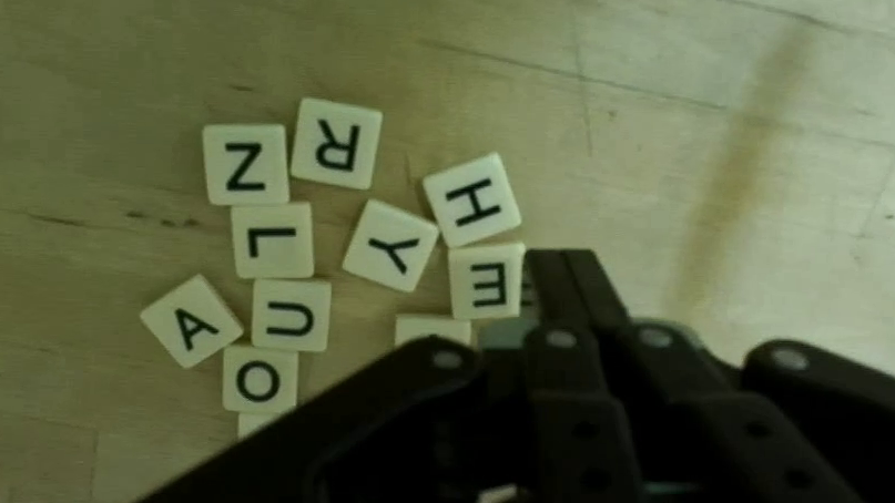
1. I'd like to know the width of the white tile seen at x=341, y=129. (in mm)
About 19 millimetres, judging by the image.
